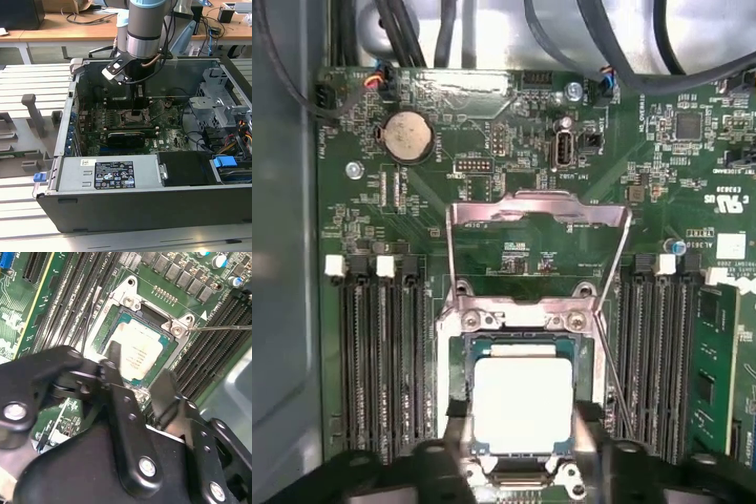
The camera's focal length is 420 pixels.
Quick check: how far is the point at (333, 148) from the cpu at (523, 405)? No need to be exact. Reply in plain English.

Roughly 0.14 m.

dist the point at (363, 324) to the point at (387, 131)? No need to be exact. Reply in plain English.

My estimate is 0.08 m.

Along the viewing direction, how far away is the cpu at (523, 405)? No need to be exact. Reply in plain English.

That's 0.18 m.

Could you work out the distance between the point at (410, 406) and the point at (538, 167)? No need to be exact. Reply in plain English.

About 0.12 m apart.

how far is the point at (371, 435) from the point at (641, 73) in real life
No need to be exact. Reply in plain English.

Straight line: 0.20 m.

